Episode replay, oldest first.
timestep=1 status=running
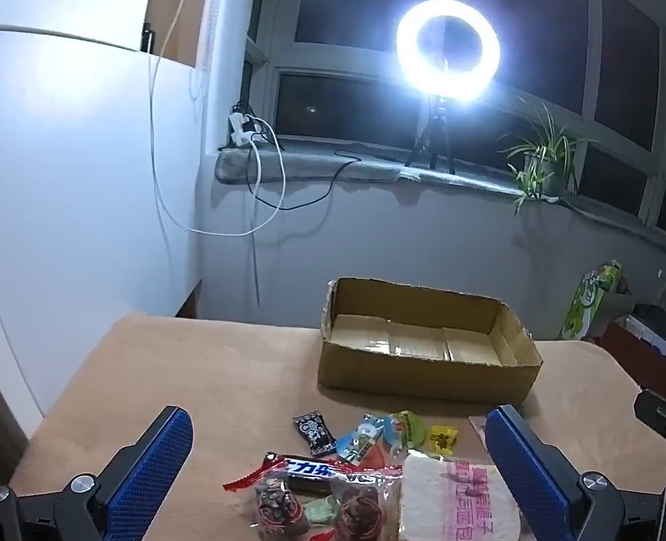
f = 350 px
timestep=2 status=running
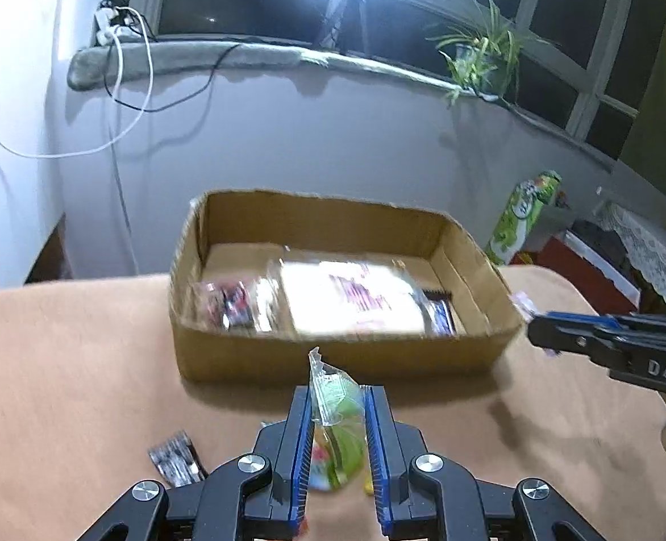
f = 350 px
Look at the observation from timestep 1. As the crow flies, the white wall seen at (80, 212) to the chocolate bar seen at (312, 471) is 38.8 centimetres.
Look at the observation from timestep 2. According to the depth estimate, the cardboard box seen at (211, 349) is 19.1 centimetres from the camera.
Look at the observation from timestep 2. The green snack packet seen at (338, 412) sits 11.0 centimetres from the camera.
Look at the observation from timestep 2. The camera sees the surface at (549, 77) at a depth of 145.8 centimetres.
